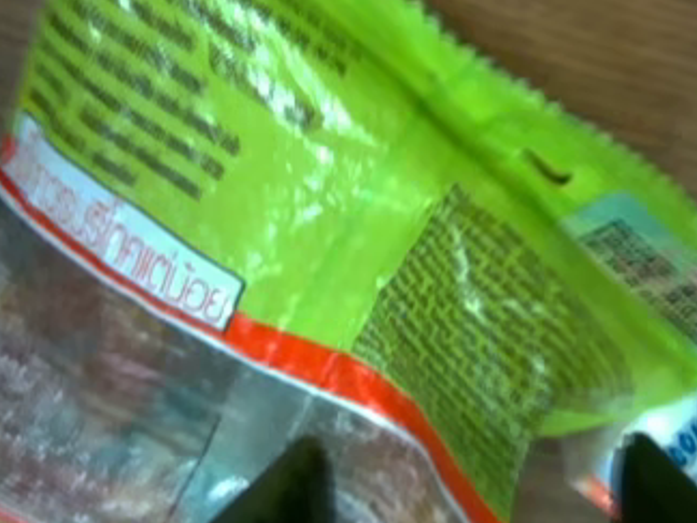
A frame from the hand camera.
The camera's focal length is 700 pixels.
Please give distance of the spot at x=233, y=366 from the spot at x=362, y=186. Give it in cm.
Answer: Approximately 4.3 cm.
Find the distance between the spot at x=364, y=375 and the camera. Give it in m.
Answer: Approximately 0.117 m.
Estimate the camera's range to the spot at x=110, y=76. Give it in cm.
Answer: Approximately 11.6 cm.
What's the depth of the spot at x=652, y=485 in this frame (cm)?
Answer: Approximately 7.4 cm.
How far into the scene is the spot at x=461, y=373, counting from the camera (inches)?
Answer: Approximately 4.5 in.
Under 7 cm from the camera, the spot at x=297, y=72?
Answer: No.
